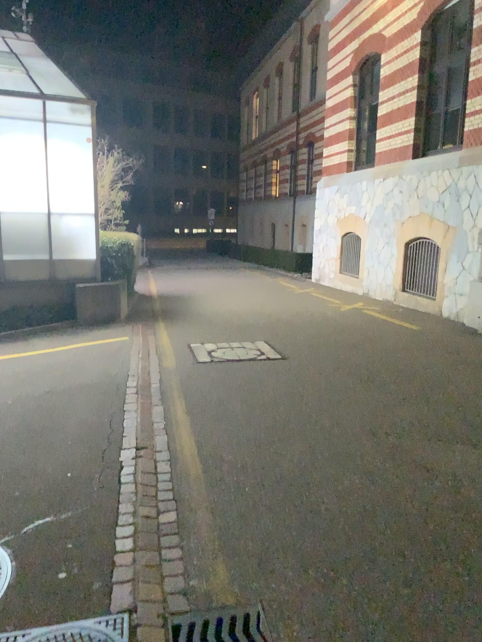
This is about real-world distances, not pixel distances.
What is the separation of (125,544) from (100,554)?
13 cm

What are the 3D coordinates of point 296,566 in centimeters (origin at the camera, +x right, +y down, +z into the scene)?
(26, 117, 247)

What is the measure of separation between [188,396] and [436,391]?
2.30 meters

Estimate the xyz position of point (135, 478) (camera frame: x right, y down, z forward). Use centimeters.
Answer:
(-65, 102, 330)

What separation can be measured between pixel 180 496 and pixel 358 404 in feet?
6.92

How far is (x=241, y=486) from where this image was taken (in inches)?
128

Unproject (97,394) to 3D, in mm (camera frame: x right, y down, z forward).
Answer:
(-1318, 741, 4949)

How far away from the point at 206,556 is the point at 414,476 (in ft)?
4.87

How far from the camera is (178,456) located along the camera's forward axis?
144 inches

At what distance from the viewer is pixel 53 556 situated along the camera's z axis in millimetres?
2531

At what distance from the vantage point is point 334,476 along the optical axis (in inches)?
132

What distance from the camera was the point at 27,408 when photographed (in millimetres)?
4629

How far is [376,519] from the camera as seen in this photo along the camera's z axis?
2.87 meters

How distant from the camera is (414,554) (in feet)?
8.41

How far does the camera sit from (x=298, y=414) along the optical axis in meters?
4.47

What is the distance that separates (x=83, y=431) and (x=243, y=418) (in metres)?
1.26

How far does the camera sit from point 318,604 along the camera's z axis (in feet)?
7.30

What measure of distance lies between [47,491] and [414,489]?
2184mm
